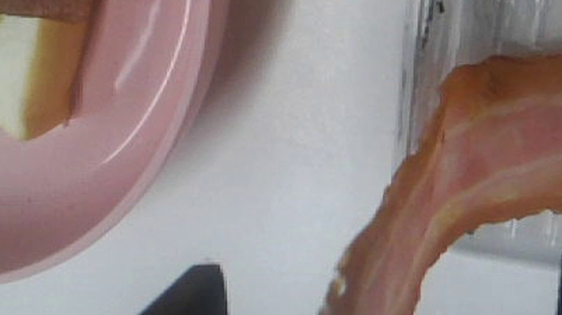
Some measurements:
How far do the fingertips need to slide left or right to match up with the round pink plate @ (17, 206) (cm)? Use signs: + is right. -10.9
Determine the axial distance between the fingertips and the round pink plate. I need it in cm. 9.4
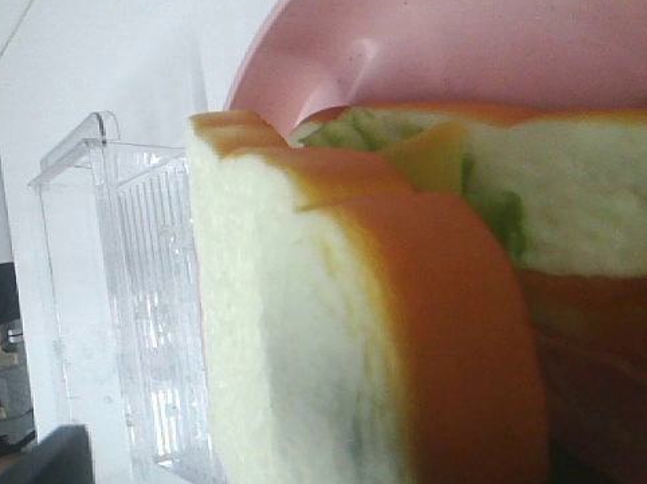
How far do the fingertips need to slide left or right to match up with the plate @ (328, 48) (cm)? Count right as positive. 2.0
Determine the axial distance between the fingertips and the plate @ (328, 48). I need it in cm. 10.7
